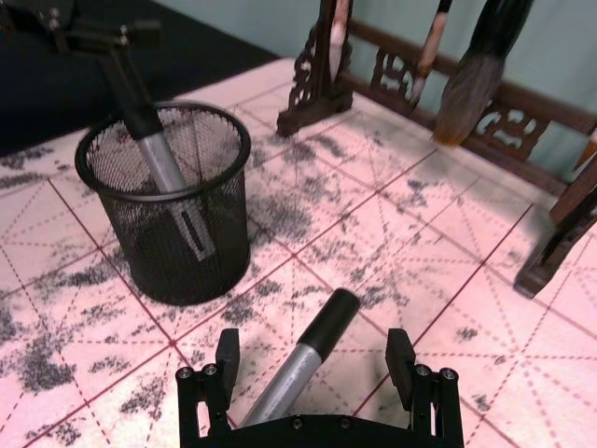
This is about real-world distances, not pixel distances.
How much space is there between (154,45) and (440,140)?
0.740 feet

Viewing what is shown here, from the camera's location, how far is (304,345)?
205 mm

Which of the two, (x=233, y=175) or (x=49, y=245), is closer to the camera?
(x=233, y=175)

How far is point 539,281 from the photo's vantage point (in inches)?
9.64

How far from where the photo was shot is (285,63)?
0.484 metres

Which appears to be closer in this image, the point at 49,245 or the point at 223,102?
the point at 49,245

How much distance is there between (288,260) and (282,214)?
47mm

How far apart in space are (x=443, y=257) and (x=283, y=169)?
0.514ft

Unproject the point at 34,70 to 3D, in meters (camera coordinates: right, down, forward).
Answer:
(-0.287, -0.168, 0.392)

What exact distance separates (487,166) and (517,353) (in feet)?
0.639

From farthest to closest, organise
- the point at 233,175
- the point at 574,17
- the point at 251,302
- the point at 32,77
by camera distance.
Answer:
the point at 32,77
the point at 574,17
the point at 251,302
the point at 233,175

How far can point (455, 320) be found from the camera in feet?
0.784

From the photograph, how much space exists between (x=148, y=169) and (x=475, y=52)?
22.0cm

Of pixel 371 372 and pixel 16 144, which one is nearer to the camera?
pixel 371 372

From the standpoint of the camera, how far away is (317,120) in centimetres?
39.1

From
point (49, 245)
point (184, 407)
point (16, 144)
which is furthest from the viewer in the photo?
point (16, 144)

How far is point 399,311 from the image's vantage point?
0.794ft

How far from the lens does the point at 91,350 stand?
0.211 m

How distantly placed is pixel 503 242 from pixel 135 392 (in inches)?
10.92

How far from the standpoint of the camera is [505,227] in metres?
0.300

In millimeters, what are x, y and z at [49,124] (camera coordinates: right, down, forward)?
(-236, -95, 342)

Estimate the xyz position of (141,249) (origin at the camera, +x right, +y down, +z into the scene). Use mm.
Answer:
(-86, 13, 199)

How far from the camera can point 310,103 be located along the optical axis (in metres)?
0.373
